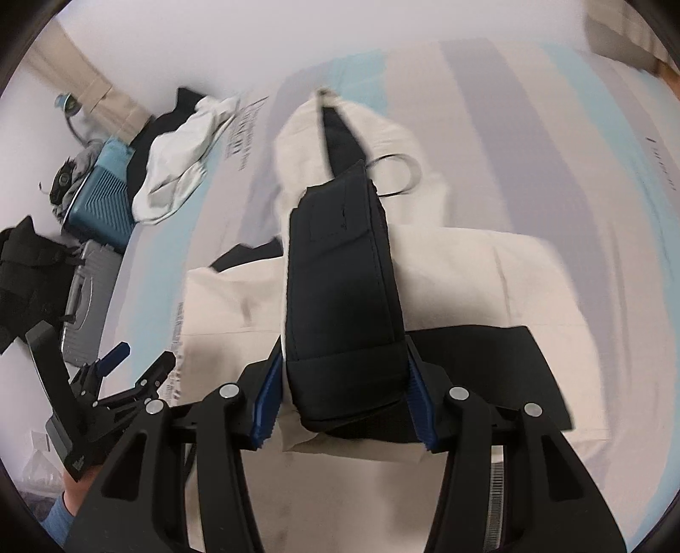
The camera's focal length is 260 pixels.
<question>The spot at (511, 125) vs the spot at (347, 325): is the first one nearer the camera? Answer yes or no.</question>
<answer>no</answer>
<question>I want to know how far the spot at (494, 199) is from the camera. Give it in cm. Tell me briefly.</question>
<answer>About 30.5 cm.</answer>
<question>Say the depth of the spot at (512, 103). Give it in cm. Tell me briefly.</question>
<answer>I'd say 33.8 cm.</answer>
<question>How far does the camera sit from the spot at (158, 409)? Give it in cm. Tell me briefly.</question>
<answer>Estimated at 6.1 cm.</answer>
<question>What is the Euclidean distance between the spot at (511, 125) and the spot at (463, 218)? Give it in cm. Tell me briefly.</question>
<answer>It's about 23.0 cm.</answer>
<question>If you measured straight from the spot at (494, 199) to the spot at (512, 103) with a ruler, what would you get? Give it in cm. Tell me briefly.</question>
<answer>The distance is about 25.2 cm.</answer>
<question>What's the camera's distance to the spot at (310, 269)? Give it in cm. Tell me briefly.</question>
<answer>The depth is 11.8 cm.</answer>
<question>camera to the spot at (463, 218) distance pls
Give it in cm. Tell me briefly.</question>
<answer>Depth: 31.1 cm.</answer>
